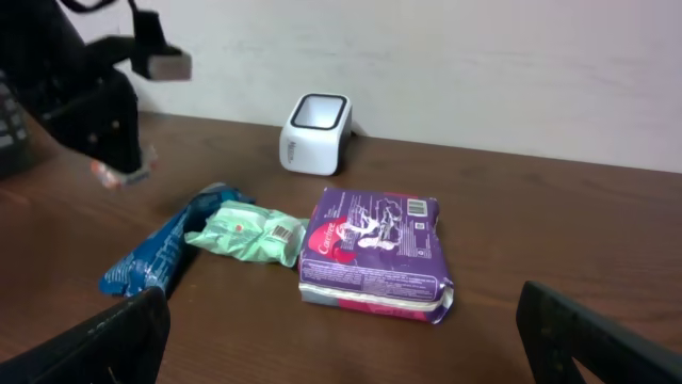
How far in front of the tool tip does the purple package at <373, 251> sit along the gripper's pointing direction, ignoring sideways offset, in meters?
0.164m
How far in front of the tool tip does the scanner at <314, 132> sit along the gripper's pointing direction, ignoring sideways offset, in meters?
0.395m
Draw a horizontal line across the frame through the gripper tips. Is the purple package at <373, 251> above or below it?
above
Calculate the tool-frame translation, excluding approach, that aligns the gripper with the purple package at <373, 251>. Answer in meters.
0.028m right, 0.091m down
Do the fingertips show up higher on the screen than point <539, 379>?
yes
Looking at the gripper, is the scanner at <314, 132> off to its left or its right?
left
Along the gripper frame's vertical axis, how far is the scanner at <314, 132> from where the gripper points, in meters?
0.055m down
